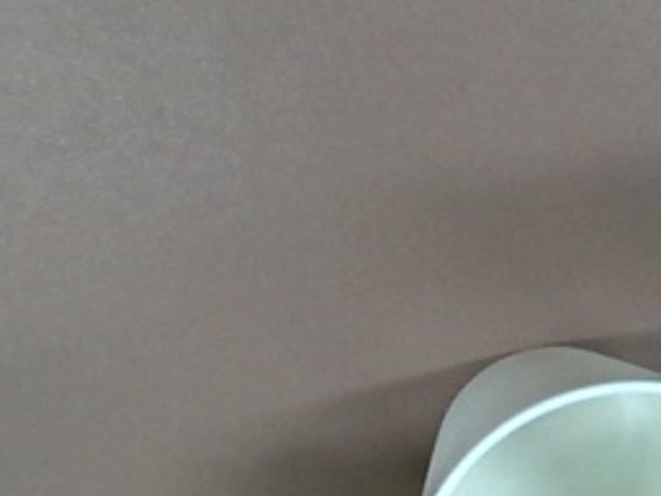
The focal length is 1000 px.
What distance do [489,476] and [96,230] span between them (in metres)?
0.114

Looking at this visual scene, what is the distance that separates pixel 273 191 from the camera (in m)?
0.243

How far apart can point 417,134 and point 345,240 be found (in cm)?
3.1

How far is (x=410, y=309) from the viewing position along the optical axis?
24.4 centimetres

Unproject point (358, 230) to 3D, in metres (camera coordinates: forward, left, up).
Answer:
(0.243, -0.007, 0.004)

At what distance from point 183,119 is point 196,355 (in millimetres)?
58

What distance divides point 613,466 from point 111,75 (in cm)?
15.5

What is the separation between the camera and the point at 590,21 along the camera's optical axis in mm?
235

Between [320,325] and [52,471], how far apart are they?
77 mm

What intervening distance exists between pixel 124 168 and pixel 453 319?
8.8cm

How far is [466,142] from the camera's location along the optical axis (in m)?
0.239

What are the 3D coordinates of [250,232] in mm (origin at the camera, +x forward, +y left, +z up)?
(245, 19, 4)

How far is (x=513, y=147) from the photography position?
239 millimetres

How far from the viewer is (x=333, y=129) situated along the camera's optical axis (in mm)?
241

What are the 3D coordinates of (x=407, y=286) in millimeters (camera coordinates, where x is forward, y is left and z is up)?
(244, -19, -9)

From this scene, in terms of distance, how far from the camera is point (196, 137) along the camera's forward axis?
24.3 centimetres

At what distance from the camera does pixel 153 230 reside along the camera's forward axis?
0.807 ft

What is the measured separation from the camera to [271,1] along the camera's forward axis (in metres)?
0.239
